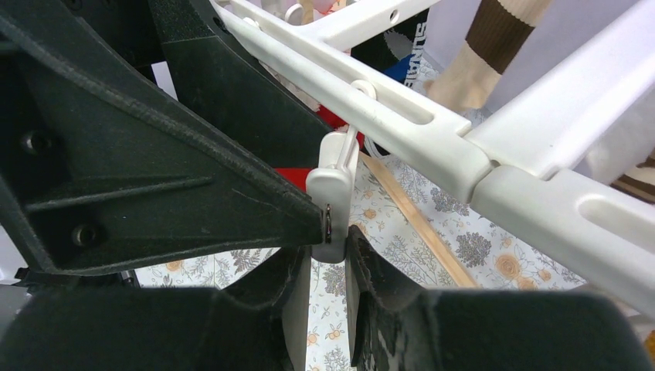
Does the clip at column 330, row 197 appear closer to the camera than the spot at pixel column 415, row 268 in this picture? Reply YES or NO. YES
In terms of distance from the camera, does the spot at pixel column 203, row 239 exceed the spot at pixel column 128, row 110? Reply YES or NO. YES
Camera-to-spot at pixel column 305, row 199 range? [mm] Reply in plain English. About 101 millimeters.
